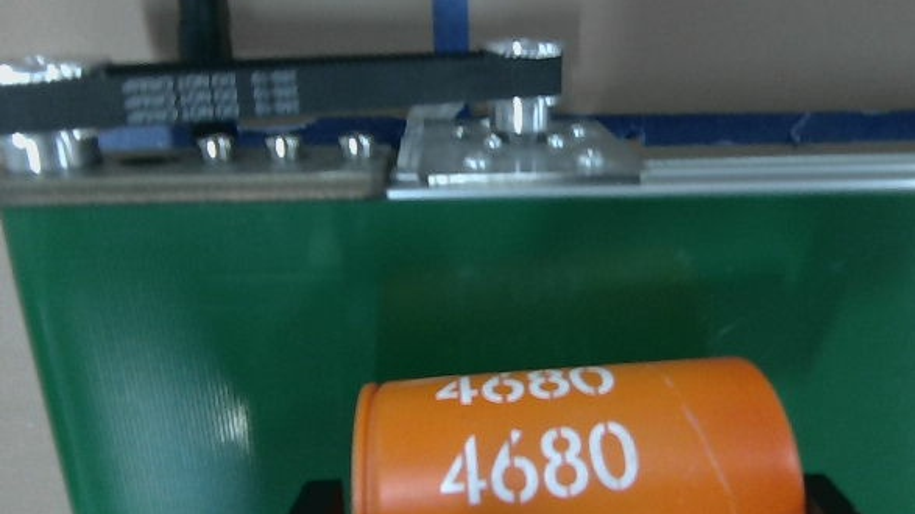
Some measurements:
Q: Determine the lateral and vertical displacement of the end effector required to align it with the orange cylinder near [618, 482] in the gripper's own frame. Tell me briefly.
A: Shift 0.8 cm right and 1.7 cm up.
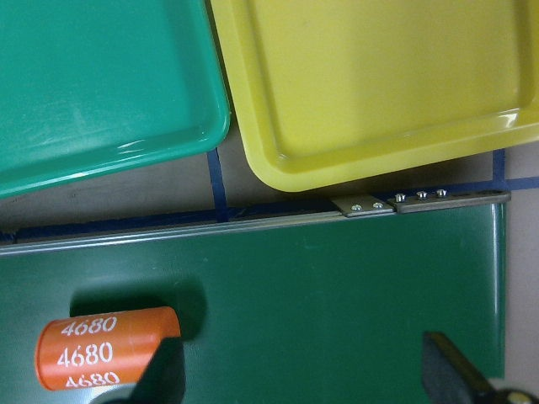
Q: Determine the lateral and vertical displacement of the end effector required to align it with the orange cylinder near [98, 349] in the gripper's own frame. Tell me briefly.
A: Shift 12.3 cm left and 4.7 cm down.
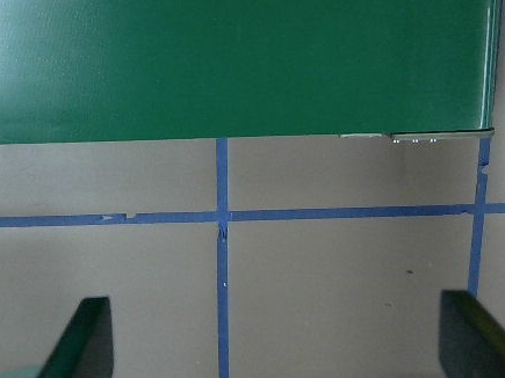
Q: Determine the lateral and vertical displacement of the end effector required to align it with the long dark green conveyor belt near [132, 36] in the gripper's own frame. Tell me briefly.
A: Shift 8.5 cm left and 8.6 cm up.
